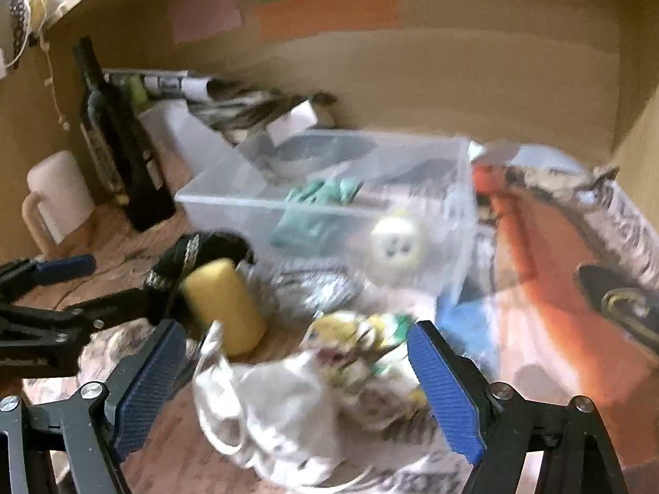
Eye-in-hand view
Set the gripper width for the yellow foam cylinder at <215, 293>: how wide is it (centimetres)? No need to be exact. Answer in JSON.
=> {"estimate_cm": 4}
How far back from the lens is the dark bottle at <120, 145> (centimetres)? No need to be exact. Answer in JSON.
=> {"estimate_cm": 36}
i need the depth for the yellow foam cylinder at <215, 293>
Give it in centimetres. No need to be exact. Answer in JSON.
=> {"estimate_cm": 20}
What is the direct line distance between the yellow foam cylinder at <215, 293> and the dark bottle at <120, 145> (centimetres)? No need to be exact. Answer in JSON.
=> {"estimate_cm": 29}
